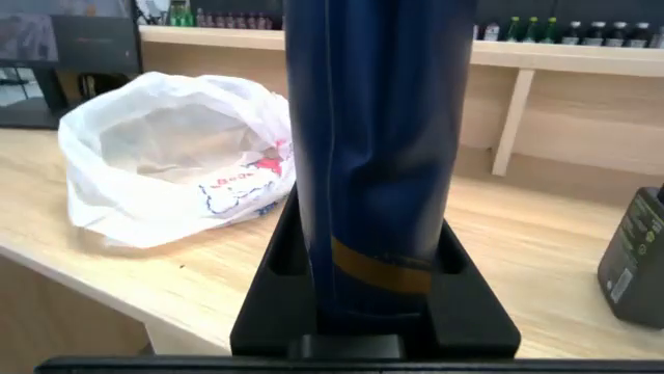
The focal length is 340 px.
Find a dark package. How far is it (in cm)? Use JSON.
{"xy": [630, 271], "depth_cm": 27.6}
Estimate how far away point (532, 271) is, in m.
0.34
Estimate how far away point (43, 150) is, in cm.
61.5
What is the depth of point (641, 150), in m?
0.51
